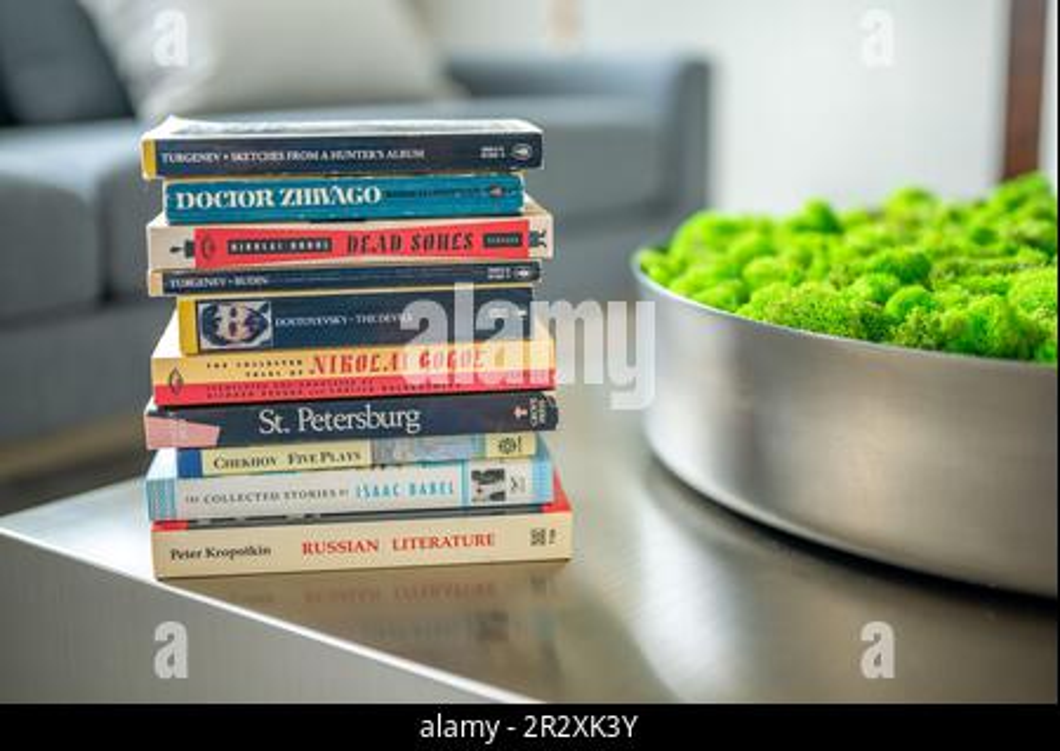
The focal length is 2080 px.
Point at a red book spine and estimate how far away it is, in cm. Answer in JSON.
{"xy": [347, 389], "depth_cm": 104.9}
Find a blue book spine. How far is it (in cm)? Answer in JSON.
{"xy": [352, 420], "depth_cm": 105.0}
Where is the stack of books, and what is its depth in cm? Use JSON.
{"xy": [349, 349], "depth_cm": 104.6}
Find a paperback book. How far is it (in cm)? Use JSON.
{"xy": [363, 542], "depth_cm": 105.2}
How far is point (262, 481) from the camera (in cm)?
104.9
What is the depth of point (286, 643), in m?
0.977
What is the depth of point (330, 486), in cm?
105.2
